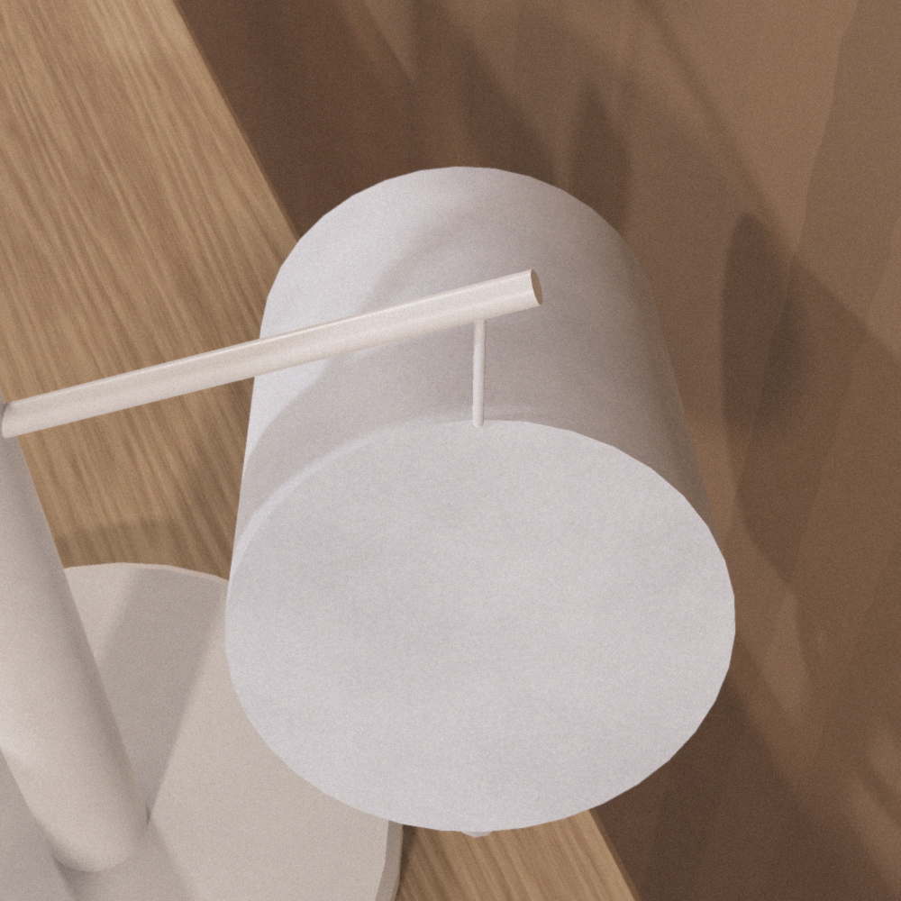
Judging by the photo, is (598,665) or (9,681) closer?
(598,665)

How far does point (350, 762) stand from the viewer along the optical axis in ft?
1.092

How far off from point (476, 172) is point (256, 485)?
0.314ft

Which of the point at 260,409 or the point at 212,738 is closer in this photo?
the point at 260,409

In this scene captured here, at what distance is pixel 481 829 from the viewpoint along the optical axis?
342 mm

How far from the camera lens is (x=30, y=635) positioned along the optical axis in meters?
0.334

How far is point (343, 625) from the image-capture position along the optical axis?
12.49 inches

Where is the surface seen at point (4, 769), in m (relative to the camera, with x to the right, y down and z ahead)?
(-0.104, 0.074, 0.438)

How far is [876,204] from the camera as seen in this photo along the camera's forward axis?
36.3 cm

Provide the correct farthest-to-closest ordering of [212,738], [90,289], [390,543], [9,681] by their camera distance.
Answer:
[90,289]
[212,738]
[9,681]
[390,543]

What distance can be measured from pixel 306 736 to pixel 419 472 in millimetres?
58

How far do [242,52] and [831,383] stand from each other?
0.544 metres

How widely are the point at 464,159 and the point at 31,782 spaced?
0.294 meters

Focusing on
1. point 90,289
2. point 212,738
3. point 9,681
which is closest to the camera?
point 9,681

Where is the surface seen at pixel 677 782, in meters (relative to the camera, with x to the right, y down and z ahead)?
(0.076, 0.112, 0.631)

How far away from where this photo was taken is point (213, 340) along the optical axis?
1.720 feet

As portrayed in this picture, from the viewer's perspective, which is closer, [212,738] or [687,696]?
[687,696]

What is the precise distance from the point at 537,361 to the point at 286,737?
8.0cm

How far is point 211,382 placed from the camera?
28.3 cm

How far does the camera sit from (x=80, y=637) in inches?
13.93

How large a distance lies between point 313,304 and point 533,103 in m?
0.192

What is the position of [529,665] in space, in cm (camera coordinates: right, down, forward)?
(1.4, 3.7, 32.3)

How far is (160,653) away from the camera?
455mm
